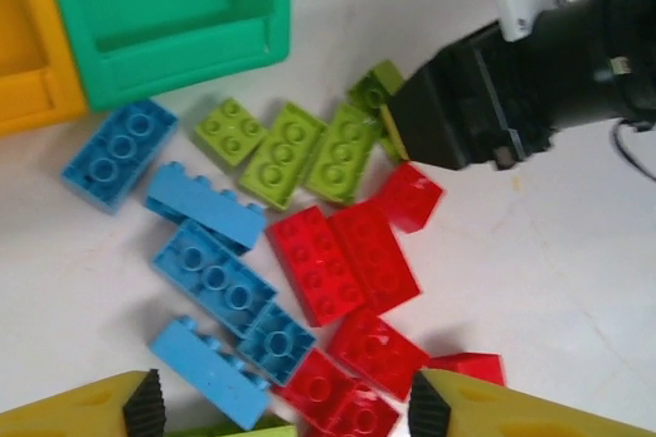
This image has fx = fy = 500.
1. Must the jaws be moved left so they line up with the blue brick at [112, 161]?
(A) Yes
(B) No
(A)
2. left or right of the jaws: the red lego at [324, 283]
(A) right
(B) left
(A)
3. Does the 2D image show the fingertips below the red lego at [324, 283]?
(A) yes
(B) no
(A)
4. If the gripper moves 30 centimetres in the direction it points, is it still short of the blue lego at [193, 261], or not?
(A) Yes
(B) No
(B)
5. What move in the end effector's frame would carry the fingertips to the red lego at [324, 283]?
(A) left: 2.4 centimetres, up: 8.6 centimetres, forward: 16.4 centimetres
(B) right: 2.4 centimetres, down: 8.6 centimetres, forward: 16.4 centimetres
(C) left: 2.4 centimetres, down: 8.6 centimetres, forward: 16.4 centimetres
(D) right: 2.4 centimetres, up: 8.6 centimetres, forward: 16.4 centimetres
(B)
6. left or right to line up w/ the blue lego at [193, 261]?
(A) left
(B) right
(A)
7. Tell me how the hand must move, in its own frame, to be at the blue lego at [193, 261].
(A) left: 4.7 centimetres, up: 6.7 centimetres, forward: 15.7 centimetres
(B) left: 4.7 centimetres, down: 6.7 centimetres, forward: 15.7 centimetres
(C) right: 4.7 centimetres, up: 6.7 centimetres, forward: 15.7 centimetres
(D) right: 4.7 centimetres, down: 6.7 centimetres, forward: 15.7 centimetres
(B)
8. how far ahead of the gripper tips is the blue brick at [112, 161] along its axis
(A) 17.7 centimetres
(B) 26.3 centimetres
(A)
